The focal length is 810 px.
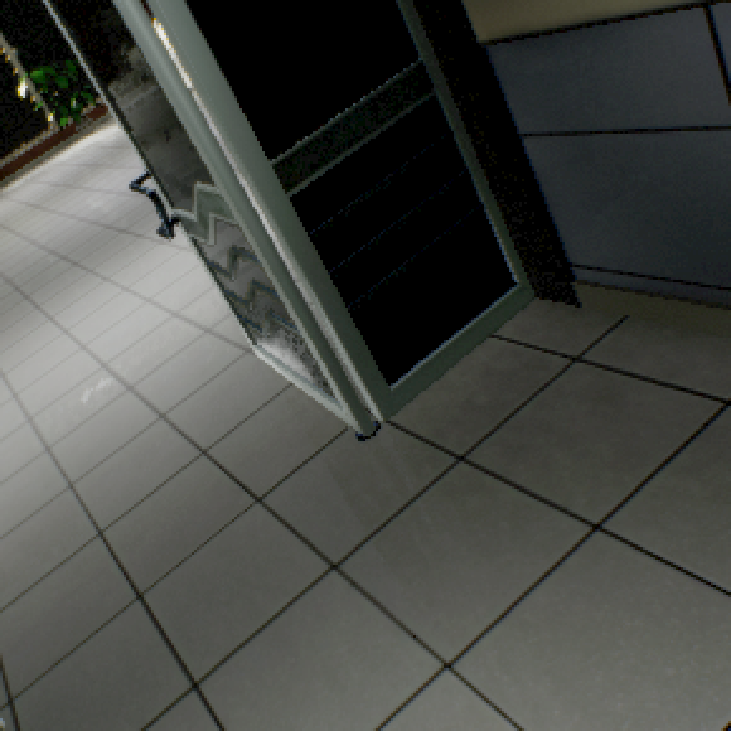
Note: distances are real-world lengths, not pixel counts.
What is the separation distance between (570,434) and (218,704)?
1.21 meters

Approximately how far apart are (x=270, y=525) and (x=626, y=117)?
1570mm

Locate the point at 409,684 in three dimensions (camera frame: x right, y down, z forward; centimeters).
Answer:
(8, 73, 194)

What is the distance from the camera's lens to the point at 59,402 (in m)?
4.21

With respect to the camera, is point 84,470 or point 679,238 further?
point 84,470

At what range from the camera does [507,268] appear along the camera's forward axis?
2994 mm

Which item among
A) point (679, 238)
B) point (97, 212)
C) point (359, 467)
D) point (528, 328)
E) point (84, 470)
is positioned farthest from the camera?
point (97, 212)

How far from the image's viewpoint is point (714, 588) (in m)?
1.86

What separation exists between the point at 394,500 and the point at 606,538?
63 cm

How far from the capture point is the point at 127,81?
2.56 meters

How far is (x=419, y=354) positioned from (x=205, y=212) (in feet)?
2.92

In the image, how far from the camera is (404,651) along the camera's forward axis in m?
2.02

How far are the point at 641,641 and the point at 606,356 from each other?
3.33ft

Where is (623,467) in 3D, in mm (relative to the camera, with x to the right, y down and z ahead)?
(631, 255, 2229)

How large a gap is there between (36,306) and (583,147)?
4.81 m

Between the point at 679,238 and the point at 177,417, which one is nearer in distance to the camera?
the point at 679,238

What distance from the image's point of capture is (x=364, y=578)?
226 centimetres

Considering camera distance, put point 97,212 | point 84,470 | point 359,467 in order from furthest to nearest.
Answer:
point 97,212 > point 84,470 > point 359,467

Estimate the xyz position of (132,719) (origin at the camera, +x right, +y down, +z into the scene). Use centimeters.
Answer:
(-65, 96, 217)

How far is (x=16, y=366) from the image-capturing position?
5.02 m

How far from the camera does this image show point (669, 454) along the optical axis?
221cm

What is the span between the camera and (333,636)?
7.01 feet

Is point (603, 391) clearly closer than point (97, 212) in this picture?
Yes
